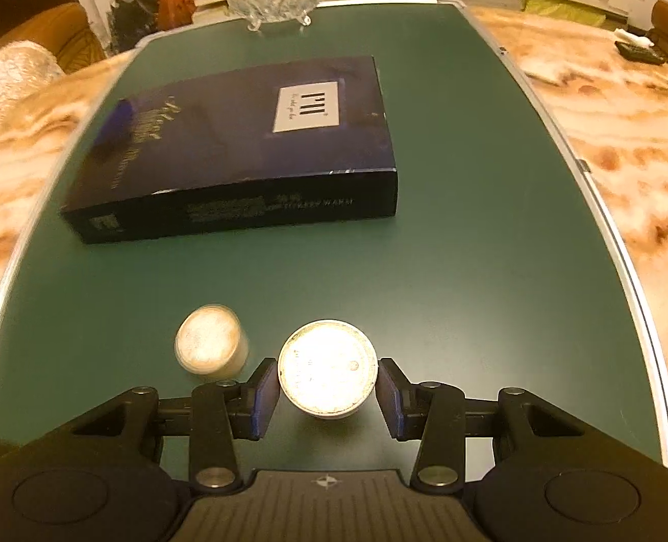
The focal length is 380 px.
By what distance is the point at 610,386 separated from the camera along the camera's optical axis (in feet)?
0.635

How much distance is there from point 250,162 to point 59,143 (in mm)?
392

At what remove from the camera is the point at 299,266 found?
261 mm

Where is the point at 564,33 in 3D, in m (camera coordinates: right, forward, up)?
(0.413, 0.490, 0.426)

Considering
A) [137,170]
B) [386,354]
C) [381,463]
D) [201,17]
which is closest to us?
[381,463]

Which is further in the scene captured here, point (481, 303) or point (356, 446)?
point (481, 303)

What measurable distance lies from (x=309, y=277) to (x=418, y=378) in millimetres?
98

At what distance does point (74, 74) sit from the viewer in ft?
1.860

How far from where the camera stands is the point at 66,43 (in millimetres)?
964

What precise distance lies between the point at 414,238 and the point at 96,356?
0.249 metres

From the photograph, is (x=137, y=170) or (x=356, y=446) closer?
(x=356, y=446)

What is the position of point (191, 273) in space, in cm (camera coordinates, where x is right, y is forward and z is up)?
(-10.5, 26.6, -0.2)

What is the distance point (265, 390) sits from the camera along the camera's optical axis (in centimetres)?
11.2

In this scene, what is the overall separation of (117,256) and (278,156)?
16.1 cm

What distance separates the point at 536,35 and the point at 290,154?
1.732 ft

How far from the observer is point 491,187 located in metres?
0.285

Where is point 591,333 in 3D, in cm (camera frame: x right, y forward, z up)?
(17.5, 21.4, -4.2)

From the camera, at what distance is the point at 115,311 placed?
255 mm

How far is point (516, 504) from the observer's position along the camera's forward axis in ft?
0.152

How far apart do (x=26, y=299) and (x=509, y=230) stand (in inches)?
16.55

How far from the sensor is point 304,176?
0.241m

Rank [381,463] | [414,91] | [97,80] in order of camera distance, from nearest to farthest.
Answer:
1. [381,463]
2. [414,91]
3. [97,80]

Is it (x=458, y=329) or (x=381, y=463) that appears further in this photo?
(x=458, y=329)
